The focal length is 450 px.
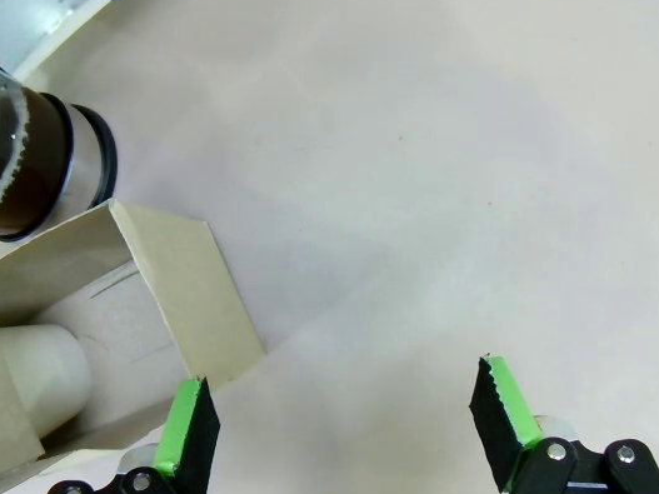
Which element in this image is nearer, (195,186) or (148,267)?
(148,267)

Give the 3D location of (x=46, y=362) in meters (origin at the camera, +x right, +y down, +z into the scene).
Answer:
(-0.160, 0.064, 0.216)

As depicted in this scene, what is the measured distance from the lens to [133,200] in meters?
0.259

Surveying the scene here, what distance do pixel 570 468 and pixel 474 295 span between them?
0.155 m

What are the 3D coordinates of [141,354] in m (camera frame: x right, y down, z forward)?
(-0.111, 0.063, 0.248)

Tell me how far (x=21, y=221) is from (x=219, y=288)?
0.409ft

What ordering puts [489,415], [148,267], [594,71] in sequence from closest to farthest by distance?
[489,415], [148,267], [594,71]

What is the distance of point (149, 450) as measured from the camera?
10.2cm

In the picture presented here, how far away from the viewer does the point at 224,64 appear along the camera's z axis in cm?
26.0

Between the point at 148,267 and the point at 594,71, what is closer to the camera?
the point at 148,267

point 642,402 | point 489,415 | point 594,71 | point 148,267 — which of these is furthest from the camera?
point 594,71

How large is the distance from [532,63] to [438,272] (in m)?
0.140

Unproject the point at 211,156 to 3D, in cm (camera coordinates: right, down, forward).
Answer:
(-6.8, -5.3, 25.5)

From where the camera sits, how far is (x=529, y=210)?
233mm

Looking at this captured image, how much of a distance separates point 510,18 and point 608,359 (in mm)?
212

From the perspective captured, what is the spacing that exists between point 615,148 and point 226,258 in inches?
9.38

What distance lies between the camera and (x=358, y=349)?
0.237 meters

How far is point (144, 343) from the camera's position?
24.9 cm

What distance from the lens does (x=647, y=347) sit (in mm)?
217

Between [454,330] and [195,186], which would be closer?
[454,330]

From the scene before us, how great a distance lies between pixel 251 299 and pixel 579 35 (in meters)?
0.261

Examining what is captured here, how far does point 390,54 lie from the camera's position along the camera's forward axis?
9.82 inches

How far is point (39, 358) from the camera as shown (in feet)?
0.688
